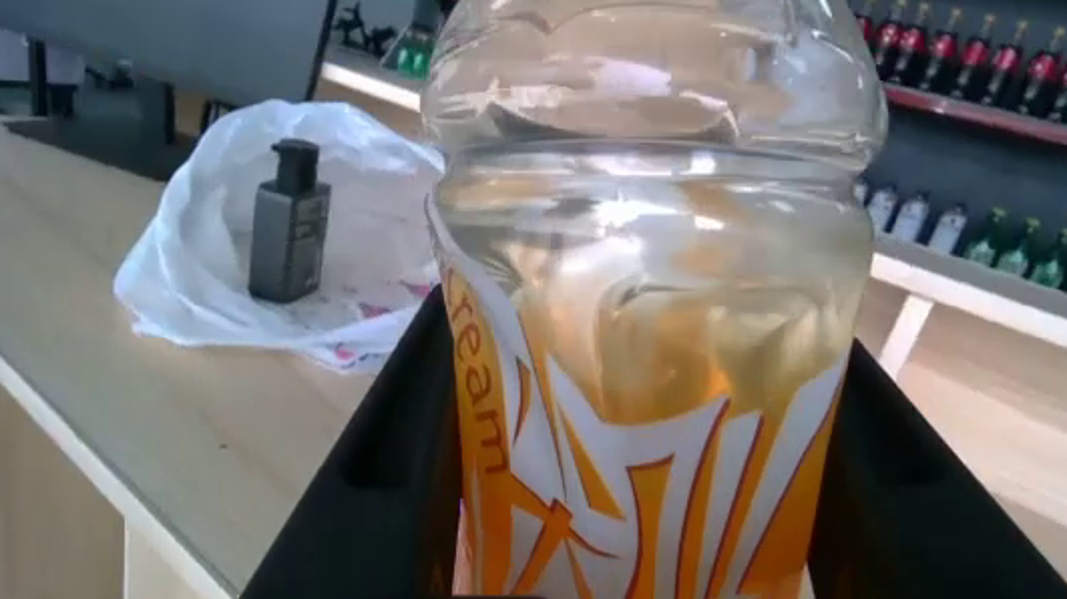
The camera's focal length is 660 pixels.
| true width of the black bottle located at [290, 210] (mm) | 62 |
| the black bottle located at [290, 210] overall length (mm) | 148 |
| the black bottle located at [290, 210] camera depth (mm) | 575 |
